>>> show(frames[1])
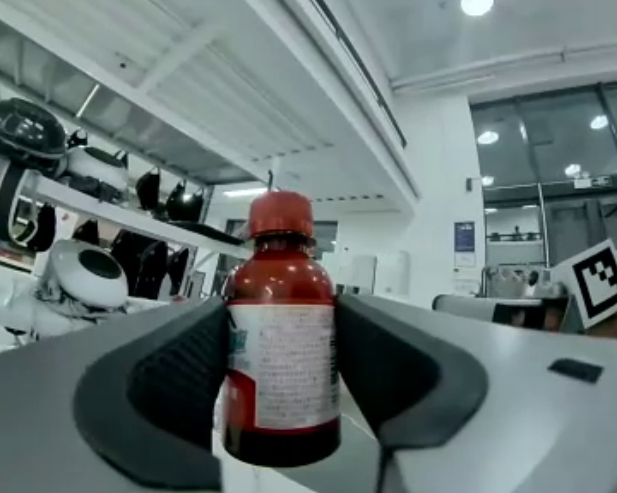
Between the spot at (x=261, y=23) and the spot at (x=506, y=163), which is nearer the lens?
the spot at (x=261, y=23)
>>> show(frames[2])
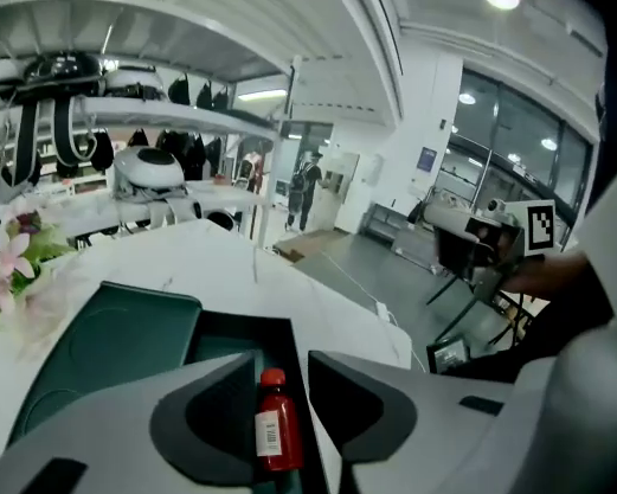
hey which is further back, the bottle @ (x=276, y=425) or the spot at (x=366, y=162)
the spot at (x=366, y=162)
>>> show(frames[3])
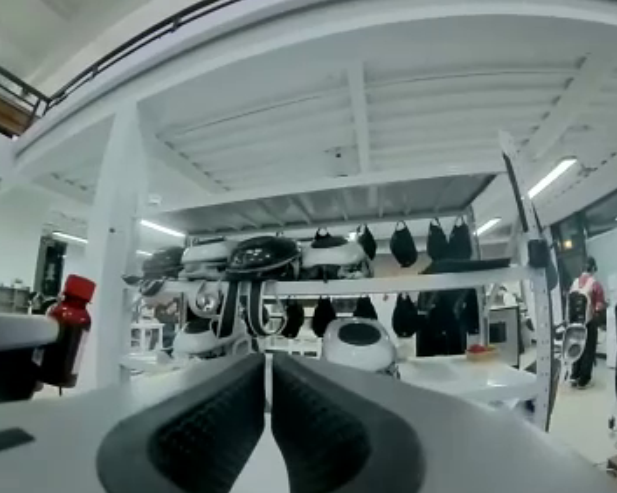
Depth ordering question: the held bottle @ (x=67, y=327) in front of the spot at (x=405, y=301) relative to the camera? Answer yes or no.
yes
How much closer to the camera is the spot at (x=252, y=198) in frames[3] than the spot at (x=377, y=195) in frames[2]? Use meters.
2.51 m
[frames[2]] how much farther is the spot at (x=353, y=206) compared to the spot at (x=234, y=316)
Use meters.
3.43 m
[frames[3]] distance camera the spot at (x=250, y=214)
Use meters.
1.41 m
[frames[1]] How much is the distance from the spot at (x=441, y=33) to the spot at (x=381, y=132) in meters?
2.61 m
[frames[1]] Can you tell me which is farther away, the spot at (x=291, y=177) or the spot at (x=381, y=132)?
the spot at (x=291, y=177)
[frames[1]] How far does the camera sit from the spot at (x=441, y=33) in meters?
2.99 m
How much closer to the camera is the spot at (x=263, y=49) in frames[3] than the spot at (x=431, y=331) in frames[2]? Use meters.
0.39 m
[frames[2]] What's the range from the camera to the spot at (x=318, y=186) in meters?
3.89 m
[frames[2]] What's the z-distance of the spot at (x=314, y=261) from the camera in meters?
2.28 m
